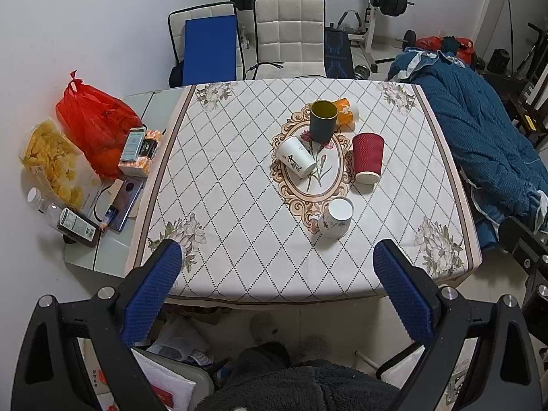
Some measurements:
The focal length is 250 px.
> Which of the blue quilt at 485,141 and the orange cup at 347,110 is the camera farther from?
The blue quilt.
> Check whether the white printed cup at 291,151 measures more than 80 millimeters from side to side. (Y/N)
N.
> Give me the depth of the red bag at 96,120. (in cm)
55.9 centimeters.
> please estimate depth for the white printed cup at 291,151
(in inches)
22.9 inches.
